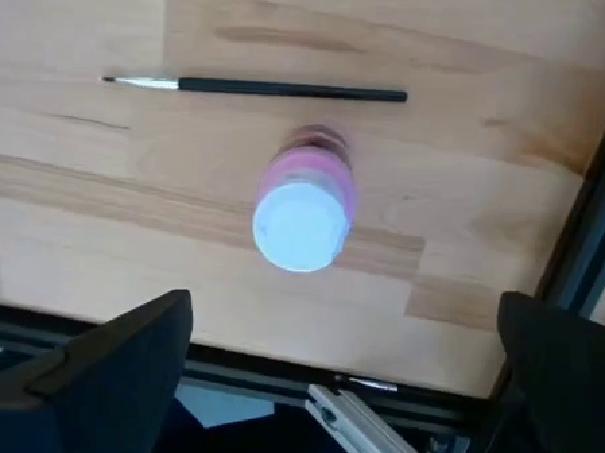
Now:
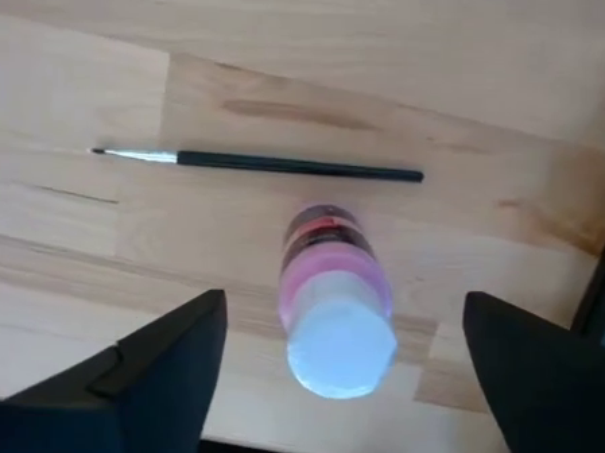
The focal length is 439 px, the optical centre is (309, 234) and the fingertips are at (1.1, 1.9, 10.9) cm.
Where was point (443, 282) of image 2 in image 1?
[430, 201]
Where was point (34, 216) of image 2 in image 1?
[56, 142]
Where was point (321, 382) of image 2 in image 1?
[283, 256]
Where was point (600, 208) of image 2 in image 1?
[587, 126]
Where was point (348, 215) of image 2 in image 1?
[332, 133]
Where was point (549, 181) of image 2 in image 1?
[534, 99]
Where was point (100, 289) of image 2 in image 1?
[118, 208]
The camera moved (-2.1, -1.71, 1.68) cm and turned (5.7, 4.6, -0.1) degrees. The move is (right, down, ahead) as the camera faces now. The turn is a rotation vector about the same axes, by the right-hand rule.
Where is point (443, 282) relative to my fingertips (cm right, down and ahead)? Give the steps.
In image 1: (430, 201)
Lens distortion: small
Without the rotation = (430, 201) rotated by (-5.7, -4.6, 0.1) degrees = (393, 245)
Parallax in x = 393 - 443 = -50 px
Pixels from centre = 393 - 309 = 84 px
Depth = (focal length · move right - pixels from centre · move ahead) / parallax = (439 · (-2.1) - 84 · 1.68) / (-50) = (-921.9 - 141.12) / (-50) = -1063.02 / (-50) = 21.3 cm
Right of the camera = (x - centre x) · depth / focal length = (443 - 309) · 21.3 / 439 = 6.5 cm
Down from the camera = (y - centre y) · depth / focal length = (282 - 234) · 21.3 / 439 = 2.3 cm
From the fingertips = (right, down, depth) - fingertips = (6.5, 2.3, 21.3) - (1.1, 1.9, 10.9) = (5.4, 0.4, 10.4) cm
Between the fingers? no
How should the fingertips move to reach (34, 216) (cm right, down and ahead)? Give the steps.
In image 1: (56, 142)
Lens distortion: small
Without the rotation = (56, 142) rotated by (-5.7, -4.6, 0.1) degrees = (11, 183)
Parallax in y = 183 - 216 = -33 px
Pixels from centre = 183 - 234 = -51 px
Depth = (focal length · move down - pixels from centre · move ahead) / parallax = (439 · (-1.71) - (-51) · 1.68) / (-33) = (-750.69 - (-85.68)) / (-33) = -665.01 / (-33) = 20.2 cm
Right of the camera ≈ -12.8 cm
Down from the camera ≈ -0.9 cm
From the fingertips = (right, down, depth) - fingertips = (-12.8, -0.9, 20.2) - (1.1, 1.9, 10.9) = (-13.9, -2.8, 9.3) cm
Between the fingers? no
